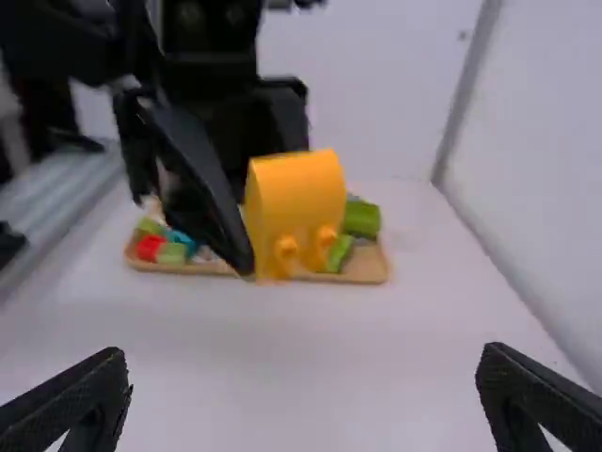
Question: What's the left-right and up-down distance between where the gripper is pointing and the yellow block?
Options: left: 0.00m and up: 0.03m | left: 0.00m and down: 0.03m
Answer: left: 0.00m and up: 0.03m

